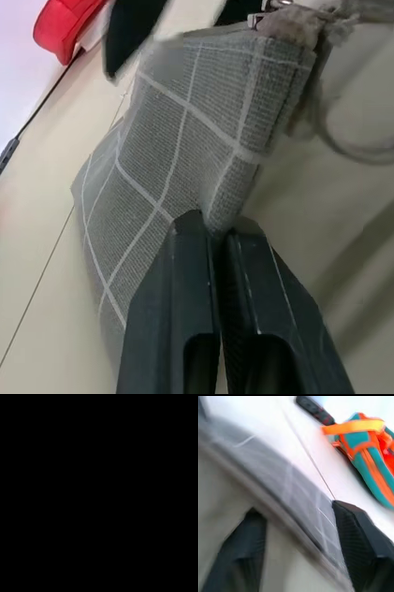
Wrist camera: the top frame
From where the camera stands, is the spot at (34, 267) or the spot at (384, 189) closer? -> spot at (384, 189)
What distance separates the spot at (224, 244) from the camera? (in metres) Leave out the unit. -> 0.078
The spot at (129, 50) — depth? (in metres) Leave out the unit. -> 0.150
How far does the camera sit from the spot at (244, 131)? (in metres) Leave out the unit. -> 0.074
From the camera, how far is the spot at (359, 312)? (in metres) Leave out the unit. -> 0.099
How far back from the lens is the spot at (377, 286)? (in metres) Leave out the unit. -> 0.100
